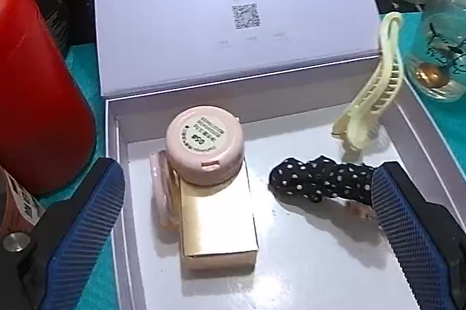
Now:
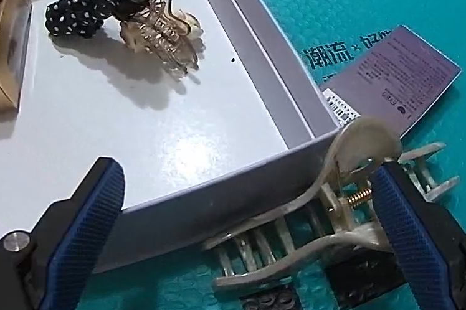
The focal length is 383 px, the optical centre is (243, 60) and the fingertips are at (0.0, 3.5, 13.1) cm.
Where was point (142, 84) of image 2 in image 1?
[365, 246]
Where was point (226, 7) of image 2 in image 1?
[428, 180]
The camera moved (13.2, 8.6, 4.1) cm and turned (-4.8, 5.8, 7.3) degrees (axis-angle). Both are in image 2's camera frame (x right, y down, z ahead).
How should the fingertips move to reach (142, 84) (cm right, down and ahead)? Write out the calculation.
Match in image 1: (365, 246)
Lens distortion: too large to triangulate
Depth by eye ~ 21.1 cm
Right of the camera ~ -5.7 cm
Down from the camera ~ 1.4 cm
From the fingertips = (right, down, depth) - fingertips = (-5.7, 1.4, 21.1) - (0.0, 3.5, 13.1) = (-5.7, -2.1, 8.0) cm
If I closed now, would that point be between the fingertips? no
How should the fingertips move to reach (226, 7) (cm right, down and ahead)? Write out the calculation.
Match in image 1: (428, 180)
Lens distortion: too large to triangulate
Depth by eye ~ 22.5 cm
Right of the camera = (x - centre x) * depth / focal length = (226 - 243) * 22.5 / 383 = -1.0 cm
Down from the camera = (y - centre y) * depth / focal length = (7 - 60) * 22.5 / 383 = -3.1 cm
From the fingertips = (right, down, depth) - fingertips = (-1.0, -3.1, 22.5) - (0.0, 3.5, 13.1) = (-1.0, -6.6, 9.4) cm
If I closed now, would that point be between the fingertips? no
